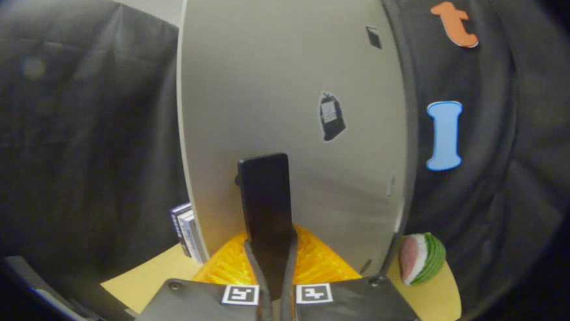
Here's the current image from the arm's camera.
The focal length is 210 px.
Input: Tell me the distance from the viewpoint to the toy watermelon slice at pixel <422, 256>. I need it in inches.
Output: 20.9 inches
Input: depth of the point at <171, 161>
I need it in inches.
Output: 36.0 inches
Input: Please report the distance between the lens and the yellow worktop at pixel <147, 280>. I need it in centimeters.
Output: 54.7 centimeters
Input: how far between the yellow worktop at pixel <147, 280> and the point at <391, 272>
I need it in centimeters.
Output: 87.6 centimeters
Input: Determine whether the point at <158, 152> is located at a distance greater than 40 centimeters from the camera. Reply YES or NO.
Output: YES
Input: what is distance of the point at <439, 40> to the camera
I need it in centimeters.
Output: 53.9 centimeters
